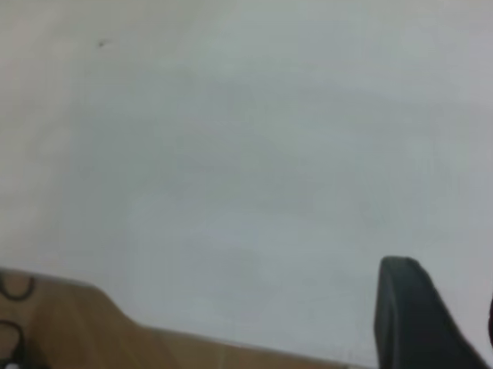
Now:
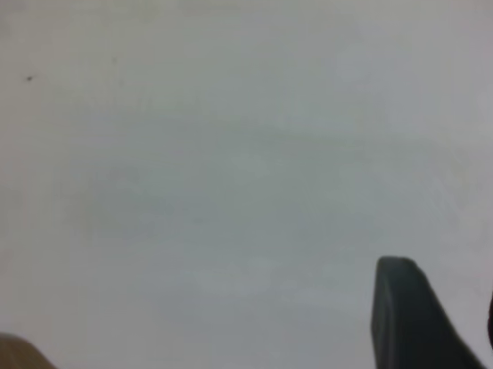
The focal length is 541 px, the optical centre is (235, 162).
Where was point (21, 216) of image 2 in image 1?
[95, 175]
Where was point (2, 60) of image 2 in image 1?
[75, 24]
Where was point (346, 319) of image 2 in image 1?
hidden
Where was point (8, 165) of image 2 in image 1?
[82, 126]
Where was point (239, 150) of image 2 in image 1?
[302, 118]
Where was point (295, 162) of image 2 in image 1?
[359, 132]
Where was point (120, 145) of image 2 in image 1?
[187, 111]
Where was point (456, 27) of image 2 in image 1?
out of view
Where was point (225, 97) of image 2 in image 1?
[290, 65]
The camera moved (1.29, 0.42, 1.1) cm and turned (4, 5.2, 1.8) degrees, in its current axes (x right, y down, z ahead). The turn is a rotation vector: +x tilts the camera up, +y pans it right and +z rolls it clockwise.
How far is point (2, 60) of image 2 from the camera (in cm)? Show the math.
Match in image 1: (75, 24)
Lens distortion: small
Without the rotation = (75, 24) rotated by (-4, -5.2, -1.8) degrees = (19, 66)
Disparity in x = 19 - 2 = 17 px
Pixels from centre = 19 - 235 = -216 px
Depth = (focal length × move right - pixels from centre × move ahead) / disparity = (541 × 1.29 - (-216) × 1.1) / 17 = (697.89 - (-237.6)) / 17 = 935.49 / 17 = 55.0 cm
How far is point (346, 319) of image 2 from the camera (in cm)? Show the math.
Match in image 1: hidden, so can't triangulate
Depth by eye ≈ 42.0 cm
